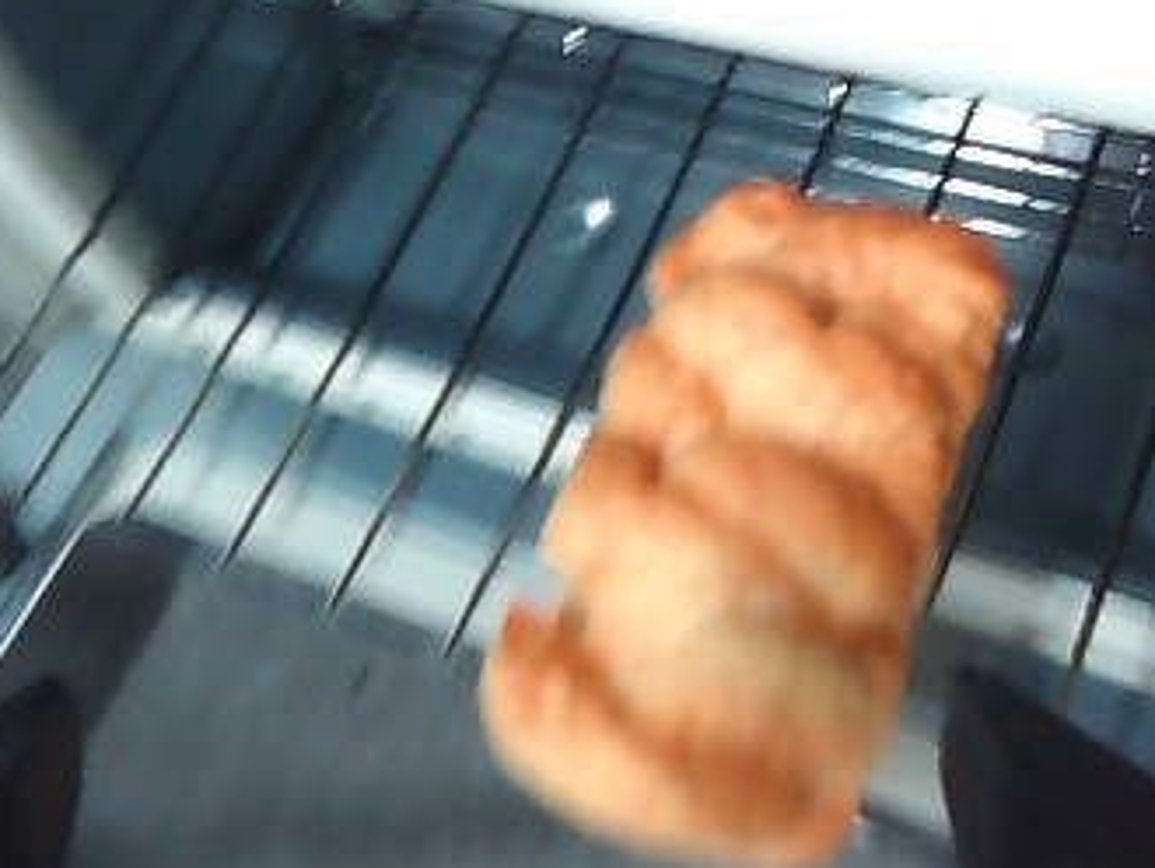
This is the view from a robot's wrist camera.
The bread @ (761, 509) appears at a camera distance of 21.4 cm.
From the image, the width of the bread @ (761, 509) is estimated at 5.2 cm.
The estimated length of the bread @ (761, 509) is 9.8 cm.
